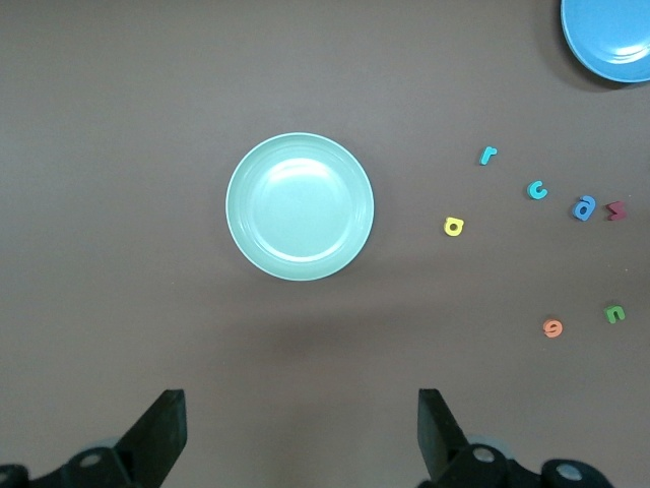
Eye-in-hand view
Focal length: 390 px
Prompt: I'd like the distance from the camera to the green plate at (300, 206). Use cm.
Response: 54.5 centimeters

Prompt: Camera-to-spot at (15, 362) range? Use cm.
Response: 57.5 centimeters

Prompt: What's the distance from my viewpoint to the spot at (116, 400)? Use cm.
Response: 58.8 centimeters

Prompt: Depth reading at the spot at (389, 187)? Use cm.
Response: 55.0 centimeters

